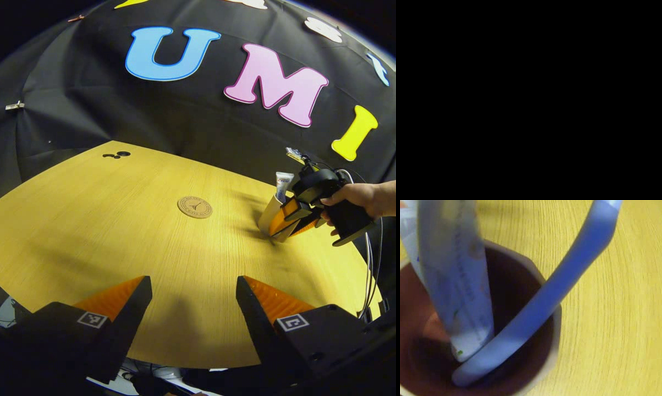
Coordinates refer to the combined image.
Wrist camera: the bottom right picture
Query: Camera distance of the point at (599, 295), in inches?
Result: 8.5 in
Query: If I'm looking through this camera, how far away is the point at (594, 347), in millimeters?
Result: 197 mm
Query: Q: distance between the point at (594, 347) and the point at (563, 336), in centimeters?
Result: 3.6 cm
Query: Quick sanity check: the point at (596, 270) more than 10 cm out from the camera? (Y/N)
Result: Y
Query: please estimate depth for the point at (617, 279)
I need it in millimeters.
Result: 232 mm
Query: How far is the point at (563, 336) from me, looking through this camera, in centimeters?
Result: 19.1 cm
